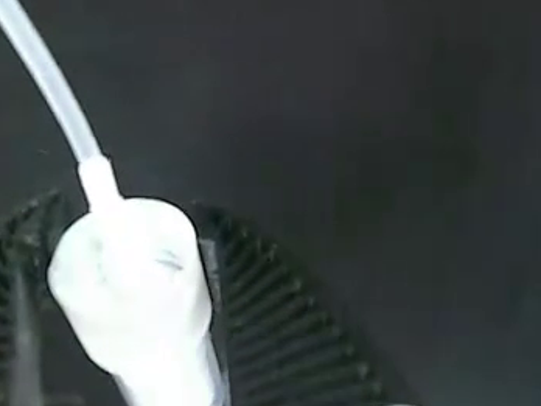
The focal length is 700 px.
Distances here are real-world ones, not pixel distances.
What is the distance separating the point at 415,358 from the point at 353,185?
0.081m

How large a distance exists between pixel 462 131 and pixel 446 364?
9.6 cm

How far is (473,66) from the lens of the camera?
0.736 ft

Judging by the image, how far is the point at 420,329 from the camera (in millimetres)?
272

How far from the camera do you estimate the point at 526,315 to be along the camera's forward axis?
11.21 inches

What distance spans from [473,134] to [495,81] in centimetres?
1.8

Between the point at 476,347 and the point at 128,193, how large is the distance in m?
0.151

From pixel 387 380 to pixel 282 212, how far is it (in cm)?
13.7

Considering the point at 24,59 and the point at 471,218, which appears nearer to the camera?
the point at 24,59

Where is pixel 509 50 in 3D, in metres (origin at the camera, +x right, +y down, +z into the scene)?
(0.073, -0.047, 0.226)

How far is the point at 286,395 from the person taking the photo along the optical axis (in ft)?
0.305

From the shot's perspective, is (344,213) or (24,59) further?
(344,213)

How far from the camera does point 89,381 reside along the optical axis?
0.235 meters

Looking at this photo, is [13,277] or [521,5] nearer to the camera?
[13,277]

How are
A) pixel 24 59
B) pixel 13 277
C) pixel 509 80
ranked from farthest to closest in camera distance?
pixel 509 80, pixel 24 59, pixel 13 277

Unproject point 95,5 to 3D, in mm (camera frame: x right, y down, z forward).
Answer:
(-46, -52, 178)

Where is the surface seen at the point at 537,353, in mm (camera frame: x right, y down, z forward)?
(101, 57, 297)

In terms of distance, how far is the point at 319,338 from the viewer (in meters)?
0.101

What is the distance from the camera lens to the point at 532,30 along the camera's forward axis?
225 mm

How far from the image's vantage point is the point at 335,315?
10.4 cm

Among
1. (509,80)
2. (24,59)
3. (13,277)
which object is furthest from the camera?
(509,80)

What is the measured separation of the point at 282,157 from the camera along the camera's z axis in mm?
219

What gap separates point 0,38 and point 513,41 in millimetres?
153
